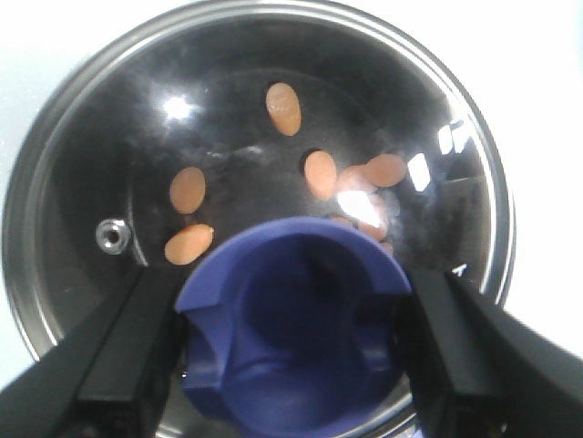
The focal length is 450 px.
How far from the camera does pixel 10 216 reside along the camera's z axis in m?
0.15

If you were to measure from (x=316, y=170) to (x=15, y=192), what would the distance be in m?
0.14

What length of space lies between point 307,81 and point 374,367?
0.514 ft

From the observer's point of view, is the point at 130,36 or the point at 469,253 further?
the point at 469,253

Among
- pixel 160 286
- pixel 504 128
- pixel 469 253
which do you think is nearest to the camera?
pixel 160 286

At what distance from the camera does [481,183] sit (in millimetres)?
166

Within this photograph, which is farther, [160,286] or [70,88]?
[70,88]

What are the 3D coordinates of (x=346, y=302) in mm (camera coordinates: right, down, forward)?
(13, 25, 106)

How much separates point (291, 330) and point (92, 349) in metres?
0.05

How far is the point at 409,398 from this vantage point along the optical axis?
17.4 cm

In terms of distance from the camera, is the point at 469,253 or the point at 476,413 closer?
the point at 476,413

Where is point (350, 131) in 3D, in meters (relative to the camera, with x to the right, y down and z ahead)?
(0.030, -0.035, 0.233)

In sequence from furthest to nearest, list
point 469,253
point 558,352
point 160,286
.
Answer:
point 469,253 > point 160,286 > point 558,352

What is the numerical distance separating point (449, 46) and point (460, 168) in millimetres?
91

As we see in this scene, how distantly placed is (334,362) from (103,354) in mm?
54

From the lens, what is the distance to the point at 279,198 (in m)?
0.24

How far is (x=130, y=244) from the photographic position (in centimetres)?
22.7

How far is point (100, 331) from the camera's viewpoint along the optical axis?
0.09 m

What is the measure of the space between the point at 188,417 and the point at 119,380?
10.1cm

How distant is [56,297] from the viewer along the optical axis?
15.7 cm

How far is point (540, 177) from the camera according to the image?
0.852 feet

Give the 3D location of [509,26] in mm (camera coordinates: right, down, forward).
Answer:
(116, -92, 240)

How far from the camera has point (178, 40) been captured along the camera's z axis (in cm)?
14.9
